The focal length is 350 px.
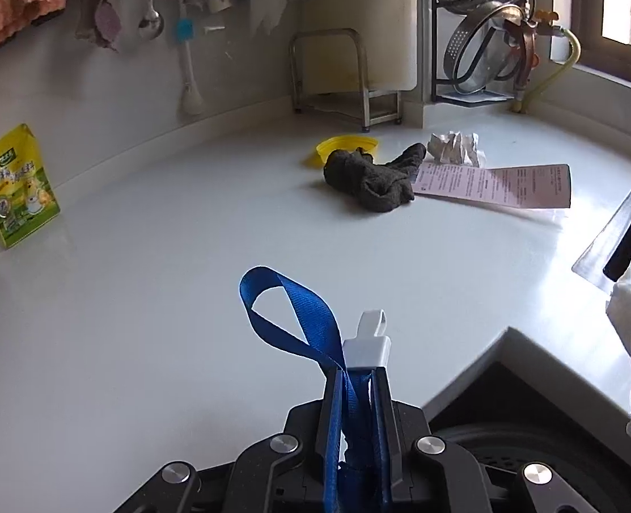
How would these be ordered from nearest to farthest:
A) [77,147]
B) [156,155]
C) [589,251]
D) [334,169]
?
[589,251]
[334,169]
[77,147]
[156,155]

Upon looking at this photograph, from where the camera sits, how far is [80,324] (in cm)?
24.9

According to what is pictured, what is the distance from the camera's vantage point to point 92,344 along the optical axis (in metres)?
0.229

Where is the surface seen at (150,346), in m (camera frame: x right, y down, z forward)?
(-0.119, 0.060, 0.221)

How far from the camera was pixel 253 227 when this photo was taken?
32.5 centimetres

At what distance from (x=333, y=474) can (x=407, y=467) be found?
0.018m

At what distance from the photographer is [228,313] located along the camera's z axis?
23.7cm

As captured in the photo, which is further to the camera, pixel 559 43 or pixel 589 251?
pixel 559 43

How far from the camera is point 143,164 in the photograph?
553 millimetres

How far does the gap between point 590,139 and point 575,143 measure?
3.01 inches

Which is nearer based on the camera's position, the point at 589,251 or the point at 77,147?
the point at 589,251

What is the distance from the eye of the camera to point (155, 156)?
0.560 metres

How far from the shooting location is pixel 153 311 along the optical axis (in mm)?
249

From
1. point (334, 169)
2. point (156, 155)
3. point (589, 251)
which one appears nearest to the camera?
point (589, 251)

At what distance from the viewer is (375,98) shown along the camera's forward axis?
0.513 m

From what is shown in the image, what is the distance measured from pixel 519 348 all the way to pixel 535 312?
2.9cm

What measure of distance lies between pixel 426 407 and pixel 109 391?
20.3cm

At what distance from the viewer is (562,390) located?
169 millimetres

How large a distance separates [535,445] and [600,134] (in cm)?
63.2

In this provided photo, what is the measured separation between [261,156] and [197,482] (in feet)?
1.519

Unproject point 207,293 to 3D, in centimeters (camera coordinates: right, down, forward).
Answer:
(-8.4, 2.7, 25.9)

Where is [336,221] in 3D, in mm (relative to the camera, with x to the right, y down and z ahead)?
(19, -32, 315)

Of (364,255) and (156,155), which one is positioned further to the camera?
(156,155)
